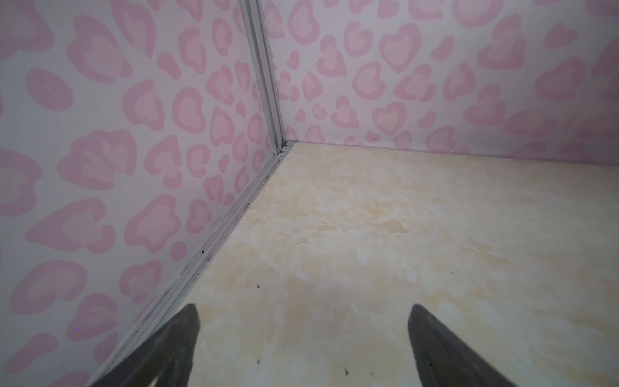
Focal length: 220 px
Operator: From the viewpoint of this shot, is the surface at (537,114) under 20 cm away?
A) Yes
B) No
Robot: B)
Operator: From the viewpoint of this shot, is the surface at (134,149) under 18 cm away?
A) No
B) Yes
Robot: A)
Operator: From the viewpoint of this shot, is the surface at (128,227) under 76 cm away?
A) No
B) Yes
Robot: B)
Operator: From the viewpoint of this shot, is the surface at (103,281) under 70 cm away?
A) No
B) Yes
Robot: B)
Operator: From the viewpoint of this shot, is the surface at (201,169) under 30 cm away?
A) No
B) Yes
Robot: A)
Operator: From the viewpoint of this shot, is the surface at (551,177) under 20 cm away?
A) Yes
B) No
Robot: B)
